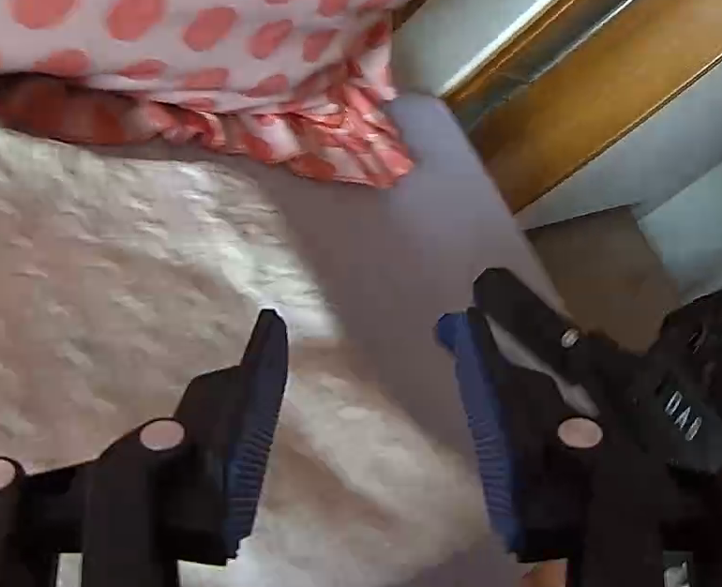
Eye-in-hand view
Seen from the camera, the surface at (610, 4) lies further off than the surface at (330, 306) by about 90.7 cm.
Seen from the camera, the surface at (53, 179) lies further off than the surface at (17, 16) by about 8.7 cm.
Seen from the camera, the surface at (219, 205) lies further off than the surface at (95, 58) by about 11.5 cm.
The estimated distance from the surface at (17, 16) to the surface at (219, 205) is 16.8 cm.
